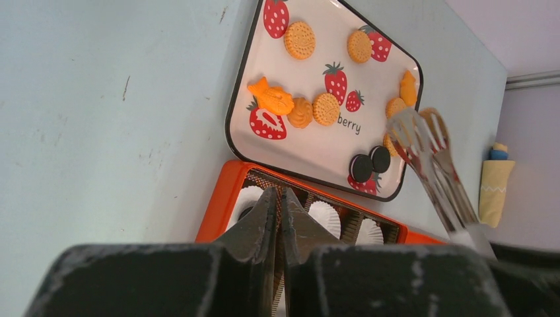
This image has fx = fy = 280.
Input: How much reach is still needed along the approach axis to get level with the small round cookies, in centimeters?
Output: 28.0
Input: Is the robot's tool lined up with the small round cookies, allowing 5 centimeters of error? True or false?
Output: false
